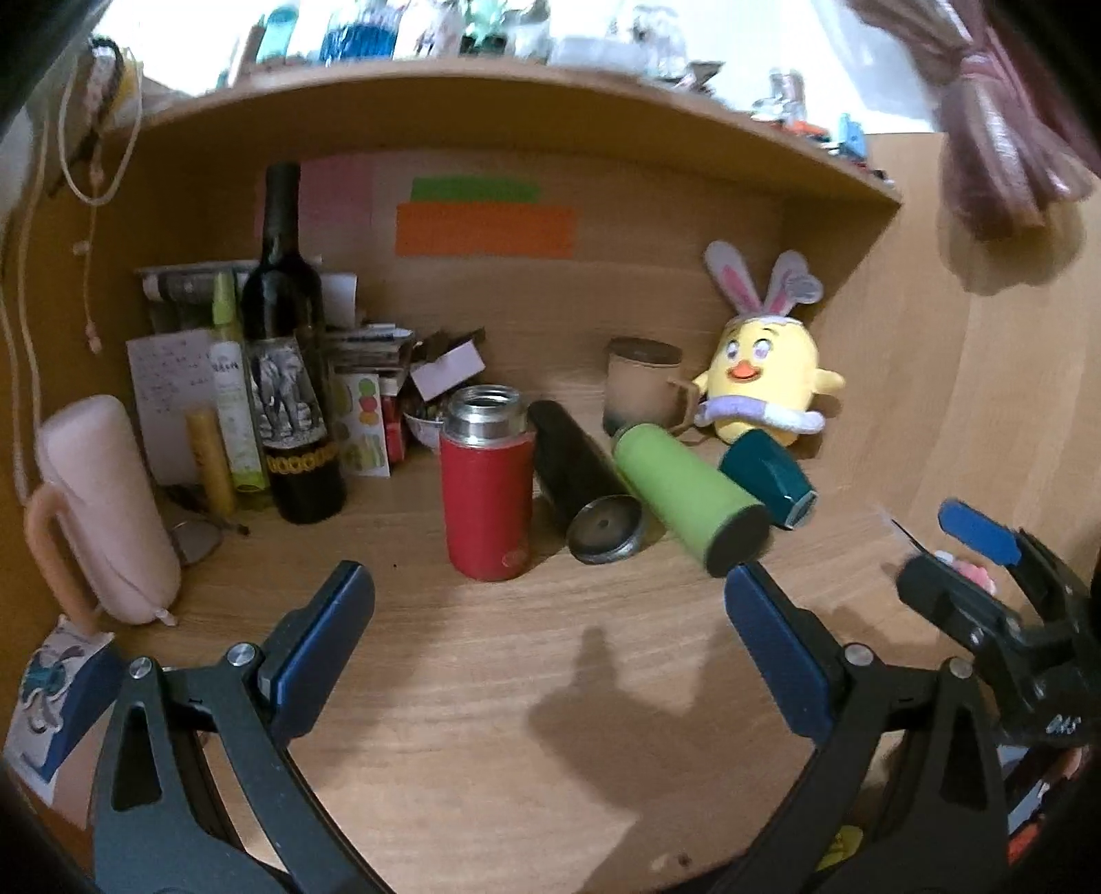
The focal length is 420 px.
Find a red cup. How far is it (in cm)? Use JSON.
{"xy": [487, 445], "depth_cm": 24.3}
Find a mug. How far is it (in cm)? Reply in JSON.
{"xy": [644, 389], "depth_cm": 46.3}
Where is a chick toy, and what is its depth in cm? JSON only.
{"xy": [762, 379], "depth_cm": 44.3}
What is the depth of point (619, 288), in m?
0.50
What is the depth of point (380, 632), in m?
0.23
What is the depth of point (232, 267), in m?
0.25
